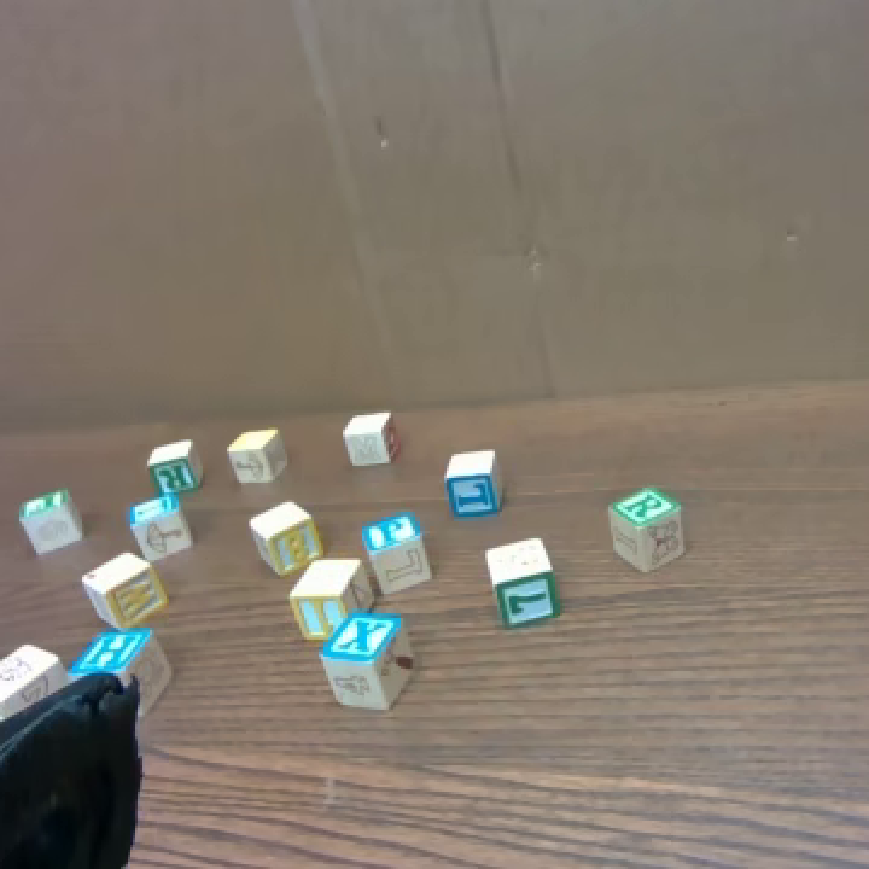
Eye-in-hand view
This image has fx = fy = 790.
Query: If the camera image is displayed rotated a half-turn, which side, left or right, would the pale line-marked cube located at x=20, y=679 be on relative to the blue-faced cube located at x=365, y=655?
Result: Right
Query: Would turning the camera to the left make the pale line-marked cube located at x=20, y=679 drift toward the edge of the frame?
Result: No
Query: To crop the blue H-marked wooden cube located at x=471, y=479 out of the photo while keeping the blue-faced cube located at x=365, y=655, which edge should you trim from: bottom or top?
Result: Top
